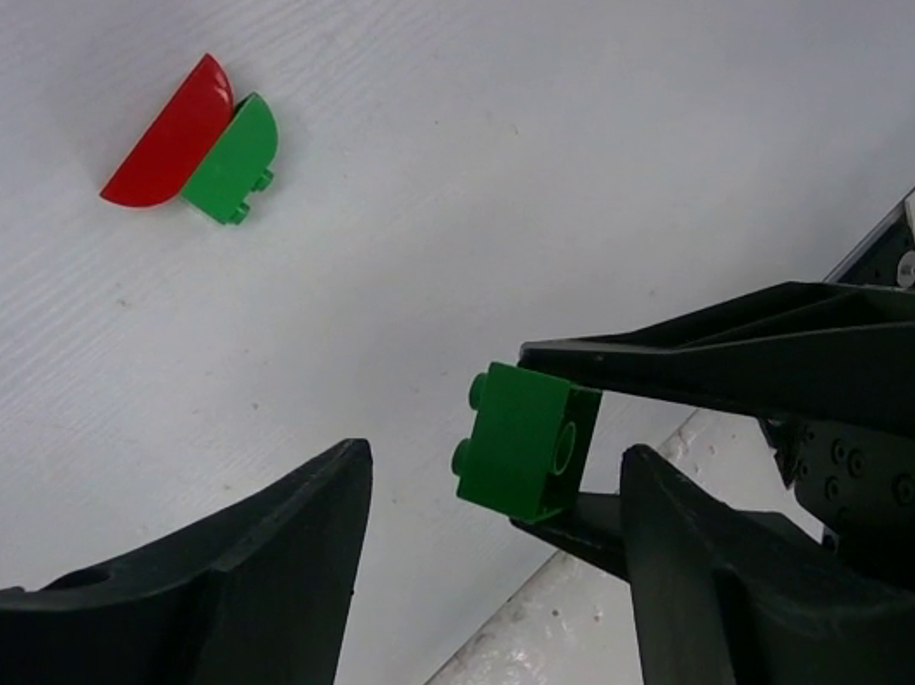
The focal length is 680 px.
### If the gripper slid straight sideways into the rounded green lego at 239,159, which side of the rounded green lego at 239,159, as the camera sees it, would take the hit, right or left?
Right.

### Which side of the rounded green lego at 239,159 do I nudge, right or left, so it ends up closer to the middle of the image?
Left.

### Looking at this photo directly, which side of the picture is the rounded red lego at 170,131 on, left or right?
Left.

